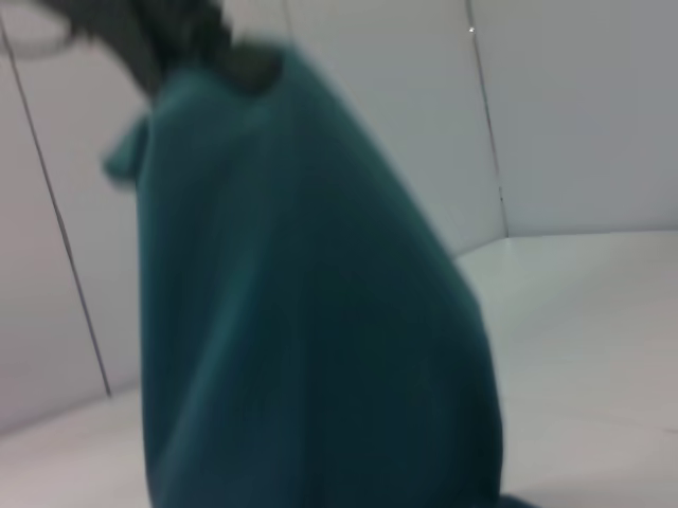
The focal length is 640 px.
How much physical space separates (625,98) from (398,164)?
0.373 metres

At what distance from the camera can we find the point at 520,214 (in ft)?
4.042

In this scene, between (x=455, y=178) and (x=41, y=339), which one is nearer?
(x=41, y=339)

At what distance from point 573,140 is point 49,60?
824mm

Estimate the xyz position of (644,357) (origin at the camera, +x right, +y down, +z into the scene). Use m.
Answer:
(0.268, 0.090, 0.580)

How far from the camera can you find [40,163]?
75.2 cm

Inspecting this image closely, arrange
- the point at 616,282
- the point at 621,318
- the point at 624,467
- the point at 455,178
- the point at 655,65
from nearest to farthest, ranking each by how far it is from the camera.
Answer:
the point at 624,467
the point at 621,318
the point at 616,282
the point at 655,65
the point at 455,178

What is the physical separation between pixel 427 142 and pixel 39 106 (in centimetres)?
63.2

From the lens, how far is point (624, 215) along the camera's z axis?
1078mm

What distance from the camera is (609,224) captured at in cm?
110.1

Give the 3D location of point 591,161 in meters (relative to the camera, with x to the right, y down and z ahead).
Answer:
(0.420, -0.163, 1.100)

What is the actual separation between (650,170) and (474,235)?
317mm

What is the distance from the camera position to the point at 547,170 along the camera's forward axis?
3.835 ft

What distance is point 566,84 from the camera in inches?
43.52

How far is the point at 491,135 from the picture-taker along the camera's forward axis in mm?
1231

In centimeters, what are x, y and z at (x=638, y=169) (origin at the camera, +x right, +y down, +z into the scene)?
(47.3, -14.1, 104.4)

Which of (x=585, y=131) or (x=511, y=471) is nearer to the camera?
(x=511, y=471)

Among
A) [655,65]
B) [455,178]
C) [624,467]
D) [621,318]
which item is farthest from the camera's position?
[455,178]

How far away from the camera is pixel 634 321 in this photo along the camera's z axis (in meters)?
0.676

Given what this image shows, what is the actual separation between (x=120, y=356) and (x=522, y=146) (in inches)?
31.29

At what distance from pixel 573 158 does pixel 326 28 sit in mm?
480

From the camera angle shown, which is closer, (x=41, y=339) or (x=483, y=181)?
(x=41, y=339)

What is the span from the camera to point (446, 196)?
116.5 cm
